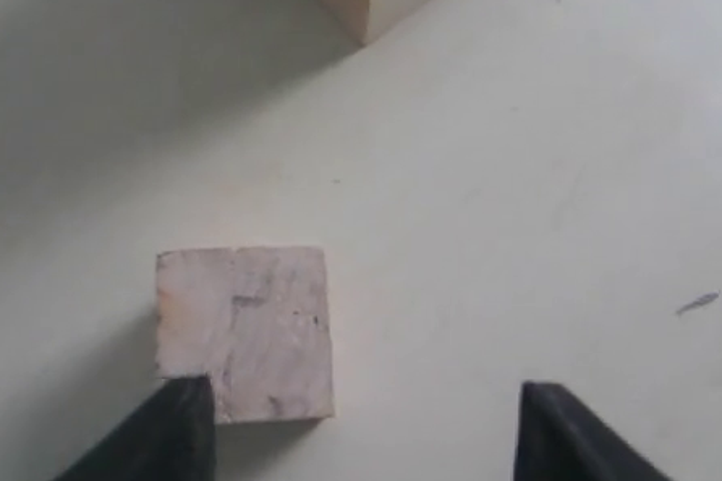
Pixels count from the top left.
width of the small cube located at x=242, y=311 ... 38 mm.
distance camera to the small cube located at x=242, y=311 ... 179 mm.
